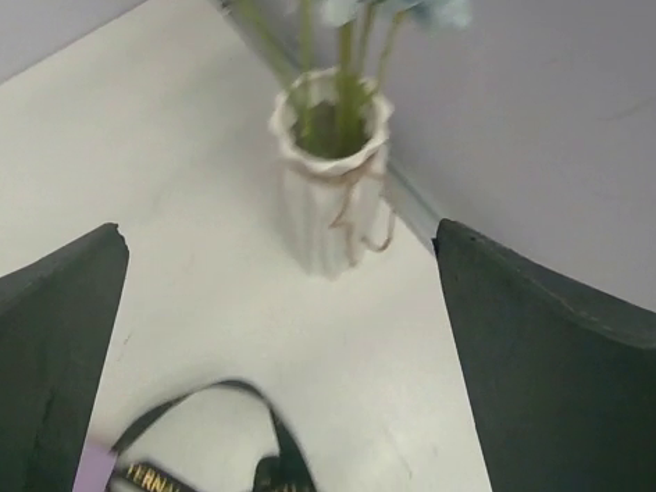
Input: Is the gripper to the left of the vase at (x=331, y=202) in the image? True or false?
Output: true
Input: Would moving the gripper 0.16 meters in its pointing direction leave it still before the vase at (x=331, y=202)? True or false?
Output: false
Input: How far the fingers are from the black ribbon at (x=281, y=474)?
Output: 37.8 centimeters
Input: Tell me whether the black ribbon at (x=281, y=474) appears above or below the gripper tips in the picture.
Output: below
